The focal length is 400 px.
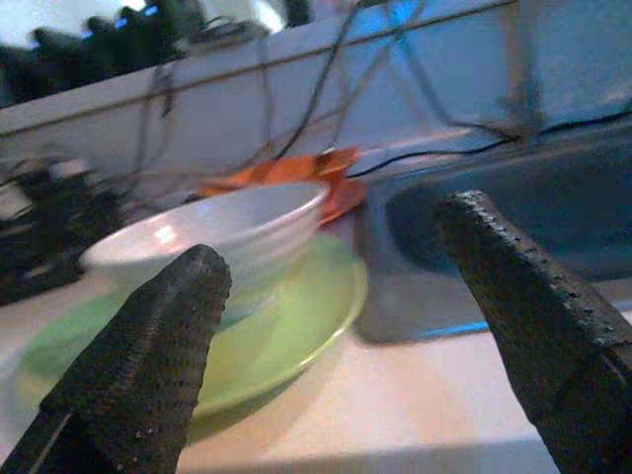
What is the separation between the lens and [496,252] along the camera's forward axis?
8.1 centimetres

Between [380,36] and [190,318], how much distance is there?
1.989 feet

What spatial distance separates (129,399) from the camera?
61 millimetres

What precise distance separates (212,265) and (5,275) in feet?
1.63

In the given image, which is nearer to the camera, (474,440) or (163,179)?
(474,440)

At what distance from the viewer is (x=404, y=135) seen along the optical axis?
25.41 inches

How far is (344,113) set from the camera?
635 millimetres

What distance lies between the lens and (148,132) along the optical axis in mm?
674

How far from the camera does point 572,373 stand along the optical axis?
62 mm

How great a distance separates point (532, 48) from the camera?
579mm

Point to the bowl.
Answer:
(213, 231)

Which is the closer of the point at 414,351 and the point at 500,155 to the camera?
the point at 414,351

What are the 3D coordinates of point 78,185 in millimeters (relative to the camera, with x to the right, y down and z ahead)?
(-382, -86, 635)

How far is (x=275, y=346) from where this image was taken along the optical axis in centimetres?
23.3

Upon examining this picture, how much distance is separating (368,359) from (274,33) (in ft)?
1.78

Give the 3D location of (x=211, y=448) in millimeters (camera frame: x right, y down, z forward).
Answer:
(-50, 99, 189)

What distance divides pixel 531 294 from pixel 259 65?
0.62 meters

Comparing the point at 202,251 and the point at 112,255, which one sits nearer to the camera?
the point at 202,251
